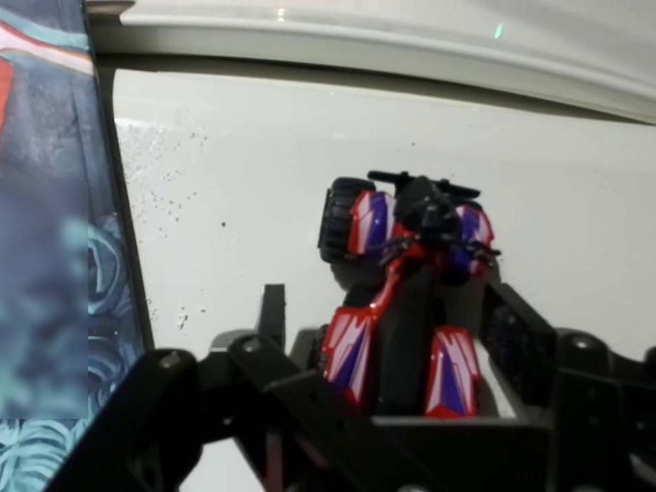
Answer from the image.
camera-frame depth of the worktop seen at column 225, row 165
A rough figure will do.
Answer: 19 centimetres
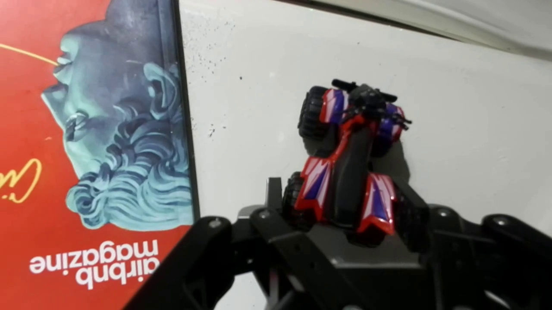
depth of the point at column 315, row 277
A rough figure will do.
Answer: 8 centimetres
